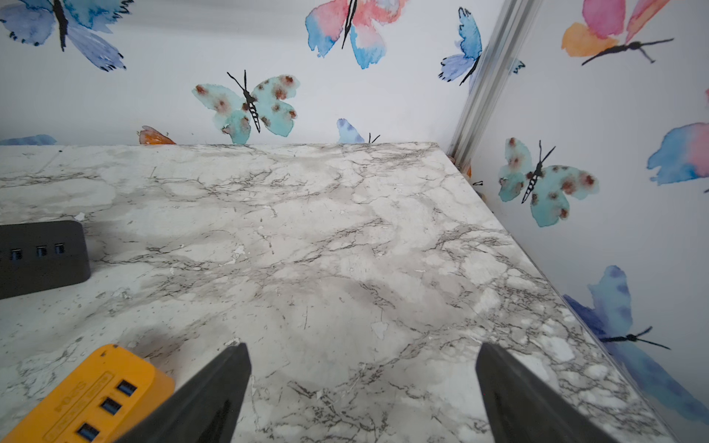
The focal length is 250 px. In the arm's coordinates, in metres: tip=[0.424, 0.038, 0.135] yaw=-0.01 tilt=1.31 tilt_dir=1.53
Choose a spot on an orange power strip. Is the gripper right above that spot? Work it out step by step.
Orange power strip: pixel (116, 388)
Going straight down, the gripper lands at: (336, 432)
Gap right in the image ≈ -0.140 m
Gap up in the image ≈ 0.012 m
Image right, in the arm's axes = (cos(yaw), sin(yaw)) = (cos(-0.01), sin(-0.01)) = (1.000, -0.010)
Image up, in the arm's axes = (-sin(yaw), cos(yaw)) = (0.010, 1.000)
Move = gap right · image right + gap up · image up = -0.140 · (1.000, -0.010) + 0.012 · (0.010, 1.000) = (-0.140, 0.013) m
Target = tip + move = (0.424, 0.038) + (-0.140, 0.013) = (0.284, 0.051) m
Length of the move = √((-0.140)² + 0.013²) = 0.141 m
Lined up (within 0.02 m)? 0.141 ≥ 0.02, so no
